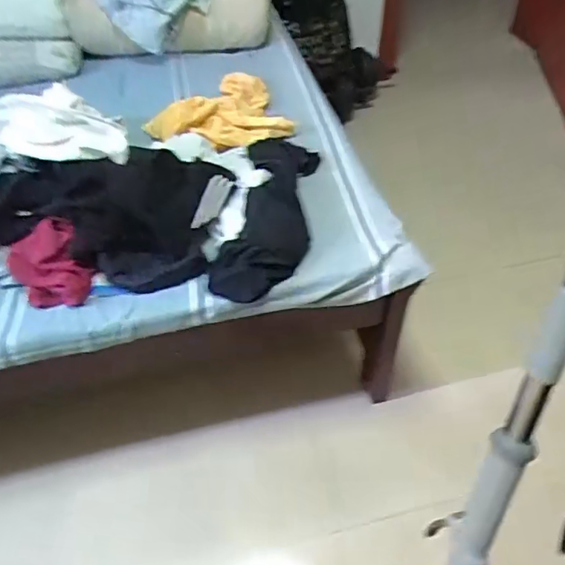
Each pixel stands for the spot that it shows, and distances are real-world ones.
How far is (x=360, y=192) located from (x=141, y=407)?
66.3cm

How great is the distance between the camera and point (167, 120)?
1.20 meters

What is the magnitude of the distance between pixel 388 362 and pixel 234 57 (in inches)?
35.81

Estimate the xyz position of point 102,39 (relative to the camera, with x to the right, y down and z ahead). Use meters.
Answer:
(-0.538, -0.730, 1.592)

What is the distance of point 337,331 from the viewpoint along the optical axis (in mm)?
1051

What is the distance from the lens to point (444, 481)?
1125mm

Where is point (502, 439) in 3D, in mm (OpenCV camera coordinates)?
(201, 143, 484)

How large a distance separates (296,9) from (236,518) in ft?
4.73

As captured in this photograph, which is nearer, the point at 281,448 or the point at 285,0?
the point at 281,448

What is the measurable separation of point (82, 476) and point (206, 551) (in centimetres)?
29.3

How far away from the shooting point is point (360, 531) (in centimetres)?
110.1

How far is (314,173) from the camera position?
1.14 metres

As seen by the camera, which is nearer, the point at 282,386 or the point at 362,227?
the point at 362,227

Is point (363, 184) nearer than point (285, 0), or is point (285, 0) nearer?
point (363, 184)

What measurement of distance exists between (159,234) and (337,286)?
0.34 m

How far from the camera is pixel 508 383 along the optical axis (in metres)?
1.28

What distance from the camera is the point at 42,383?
39.60 inches

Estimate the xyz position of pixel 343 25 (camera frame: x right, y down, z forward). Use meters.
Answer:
(0.205, -0.869, 1.796)

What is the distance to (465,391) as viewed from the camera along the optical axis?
4.231 ft

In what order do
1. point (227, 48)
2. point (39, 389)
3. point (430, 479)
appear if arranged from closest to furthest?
point (39, 389) → point (430, 479) → point (227, 48)

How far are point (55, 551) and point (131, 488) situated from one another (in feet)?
0.56

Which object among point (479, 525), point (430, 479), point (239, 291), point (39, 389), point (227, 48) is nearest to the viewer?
point (479, 525)

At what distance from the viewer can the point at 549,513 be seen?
1.28m
